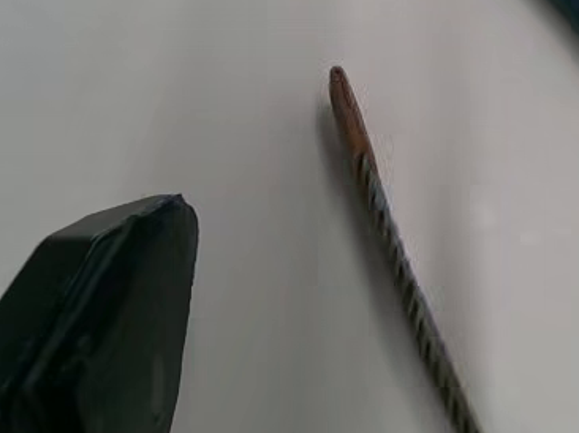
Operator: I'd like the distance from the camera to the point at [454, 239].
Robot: approximately 176 mm
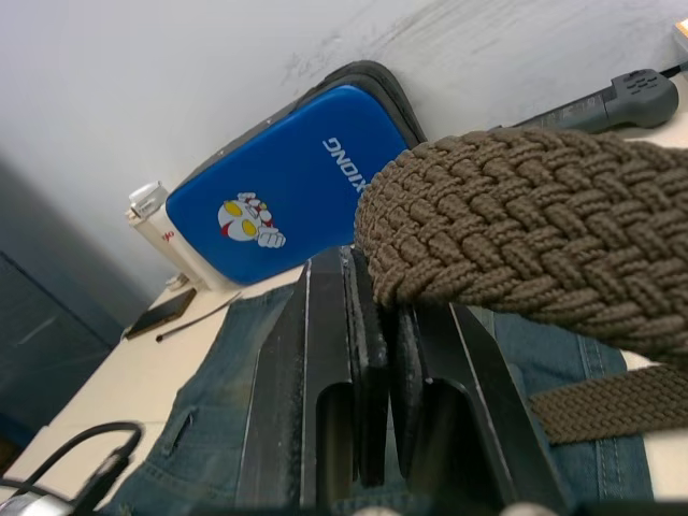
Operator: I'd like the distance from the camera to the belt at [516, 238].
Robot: approximately 60 mm
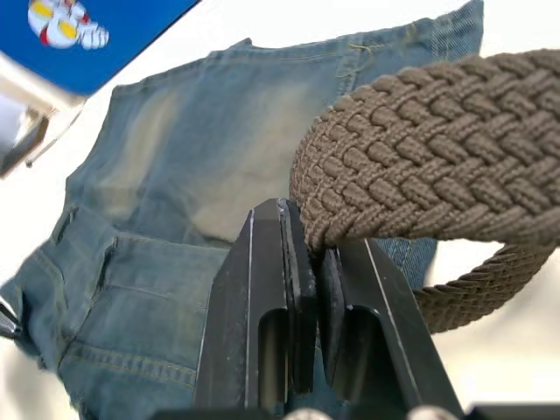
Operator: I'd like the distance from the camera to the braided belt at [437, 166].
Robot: approximately 59 mm
